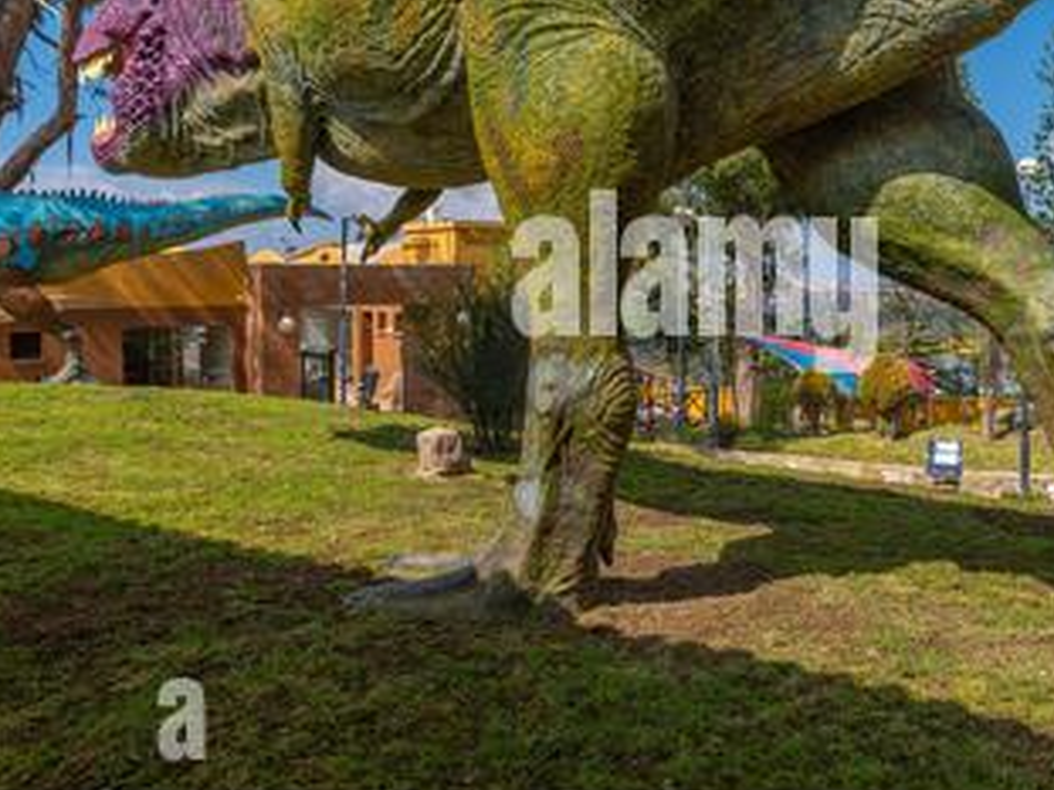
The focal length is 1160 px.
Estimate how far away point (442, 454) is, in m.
5.81
